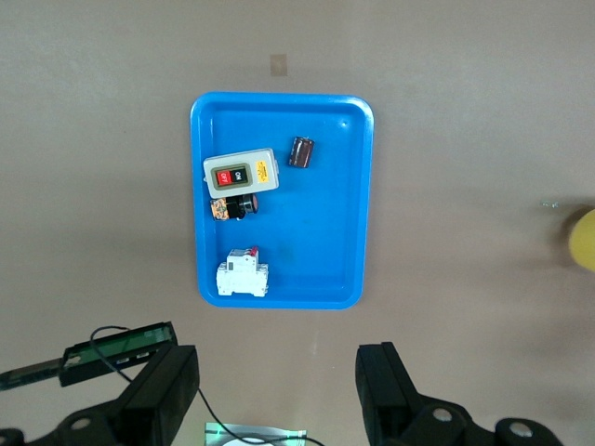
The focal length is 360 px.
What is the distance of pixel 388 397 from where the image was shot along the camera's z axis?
0.126 m

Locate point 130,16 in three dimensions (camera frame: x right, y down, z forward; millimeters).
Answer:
(-239, -297, 502)

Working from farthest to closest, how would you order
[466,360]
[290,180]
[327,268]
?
[466,360], [327,268], [290,180]

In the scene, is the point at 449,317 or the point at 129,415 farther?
the point at 449,317

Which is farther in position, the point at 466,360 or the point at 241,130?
the point at 466,360

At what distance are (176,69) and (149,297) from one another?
37.2 centimetres

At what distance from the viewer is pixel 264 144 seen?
0.549 meters

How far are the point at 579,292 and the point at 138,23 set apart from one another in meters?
0.822

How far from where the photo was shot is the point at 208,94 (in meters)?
0.505

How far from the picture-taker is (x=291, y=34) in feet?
1.671

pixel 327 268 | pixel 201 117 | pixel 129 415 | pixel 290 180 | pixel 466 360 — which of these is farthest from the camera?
pixel 466 360

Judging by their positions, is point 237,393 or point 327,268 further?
point 237,393

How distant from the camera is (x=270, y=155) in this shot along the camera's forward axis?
505mm

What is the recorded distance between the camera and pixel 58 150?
550mm

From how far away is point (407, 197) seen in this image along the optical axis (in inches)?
22.49

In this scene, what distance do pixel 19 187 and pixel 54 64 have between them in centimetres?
19.9

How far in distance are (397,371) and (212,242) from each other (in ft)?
1.540

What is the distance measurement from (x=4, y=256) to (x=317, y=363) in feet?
1.845

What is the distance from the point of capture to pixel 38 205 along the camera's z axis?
572 millimetres

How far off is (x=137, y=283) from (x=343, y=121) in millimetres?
432

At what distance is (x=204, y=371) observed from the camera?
654 millimetres

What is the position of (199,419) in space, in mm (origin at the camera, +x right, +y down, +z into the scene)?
(-192, 367, 681)

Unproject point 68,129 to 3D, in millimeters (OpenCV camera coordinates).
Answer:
(-352, -148, 542)
